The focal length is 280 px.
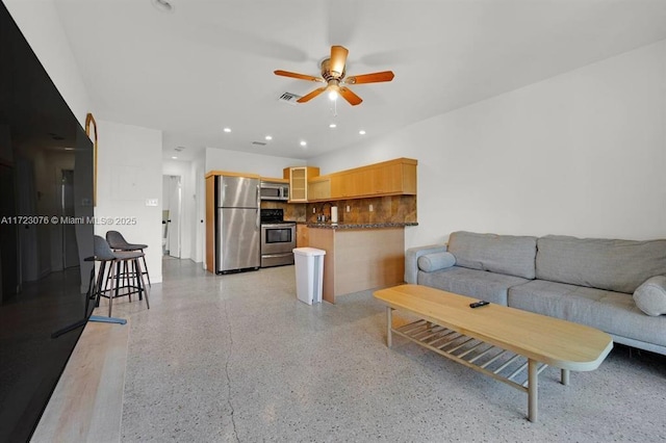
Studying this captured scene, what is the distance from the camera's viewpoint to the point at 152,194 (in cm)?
436

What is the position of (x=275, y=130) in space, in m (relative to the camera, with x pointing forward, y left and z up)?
(4.59, 0.96, 1.52)

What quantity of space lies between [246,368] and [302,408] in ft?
1.96

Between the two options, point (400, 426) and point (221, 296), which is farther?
point (221, 296)

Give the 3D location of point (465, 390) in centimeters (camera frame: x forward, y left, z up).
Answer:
(173, -83, -106)

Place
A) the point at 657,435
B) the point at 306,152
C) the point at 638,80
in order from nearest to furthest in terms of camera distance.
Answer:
the point at 657,435
the point at 638,80
the point at 306,152

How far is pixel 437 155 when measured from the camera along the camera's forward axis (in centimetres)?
407

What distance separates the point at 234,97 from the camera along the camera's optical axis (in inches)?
130

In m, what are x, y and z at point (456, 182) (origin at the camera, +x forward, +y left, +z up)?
(3.86, -1.73, 0.55)

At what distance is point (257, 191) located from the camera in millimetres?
5578

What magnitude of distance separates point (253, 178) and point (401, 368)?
4.55 metres

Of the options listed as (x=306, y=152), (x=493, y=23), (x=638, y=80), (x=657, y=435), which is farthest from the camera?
(x=306, y=152)

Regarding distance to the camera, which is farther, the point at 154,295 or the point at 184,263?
the point at 184,263

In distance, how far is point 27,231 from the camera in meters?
0.70

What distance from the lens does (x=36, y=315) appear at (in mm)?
746

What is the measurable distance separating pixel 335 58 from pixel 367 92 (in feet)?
3.55

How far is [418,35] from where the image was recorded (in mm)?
2225

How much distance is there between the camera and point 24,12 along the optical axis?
4.48 ft

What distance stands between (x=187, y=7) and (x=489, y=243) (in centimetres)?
354

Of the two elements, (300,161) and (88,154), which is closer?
(88,154)

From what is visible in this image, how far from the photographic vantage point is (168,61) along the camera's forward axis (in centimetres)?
255

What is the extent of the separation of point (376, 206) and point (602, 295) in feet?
10.8

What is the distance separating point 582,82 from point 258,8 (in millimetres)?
3132
